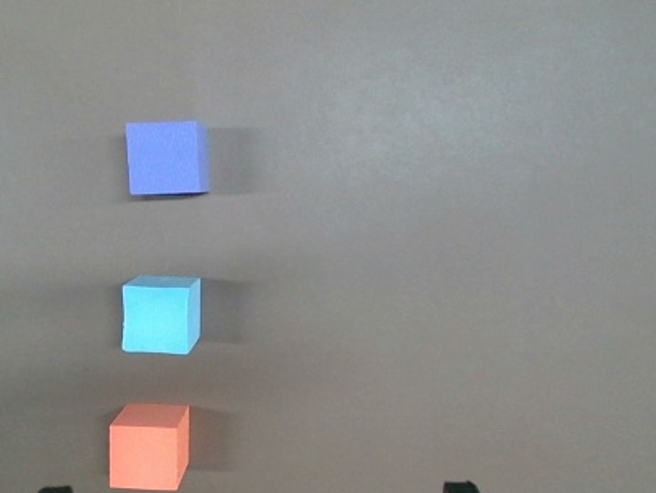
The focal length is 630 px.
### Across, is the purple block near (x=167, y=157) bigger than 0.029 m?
Yes.

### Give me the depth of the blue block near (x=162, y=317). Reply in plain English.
The range from the camera to the blue block near (x=162, y=317) is 53.4 cm.

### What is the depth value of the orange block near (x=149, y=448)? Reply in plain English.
Measured from the camera, the orange block near (x=149, y=448) is 55.9 cm away.

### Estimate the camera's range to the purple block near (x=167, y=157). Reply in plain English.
The distance from the camera to the purple block near (x=167, y=157) is 52.4 cm.

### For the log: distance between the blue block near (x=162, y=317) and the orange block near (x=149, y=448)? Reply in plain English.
In the real scene, the blue block near (x=162, y=317) and the orange block near (x=149, y=448) are separated by 12.4 cm, point to point.

